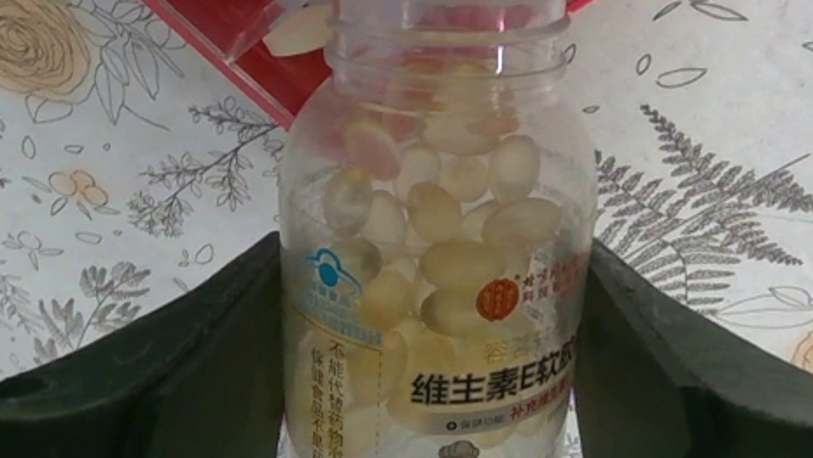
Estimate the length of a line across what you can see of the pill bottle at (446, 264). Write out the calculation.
Physical span: about 4.4 cm
Edges: (284, 264), (584, 264)
Span in the image = 584 - 284 = 300 px
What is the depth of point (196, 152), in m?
0.199
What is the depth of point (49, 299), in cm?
26.2
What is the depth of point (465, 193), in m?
0.097
